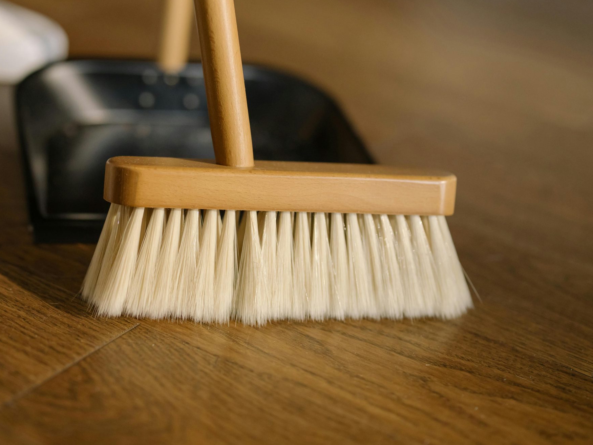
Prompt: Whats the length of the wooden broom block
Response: 23.0 centimeters

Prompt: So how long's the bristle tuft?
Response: 25.1 centimeters

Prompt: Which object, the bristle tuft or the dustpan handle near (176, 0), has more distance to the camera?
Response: the dustpan handle

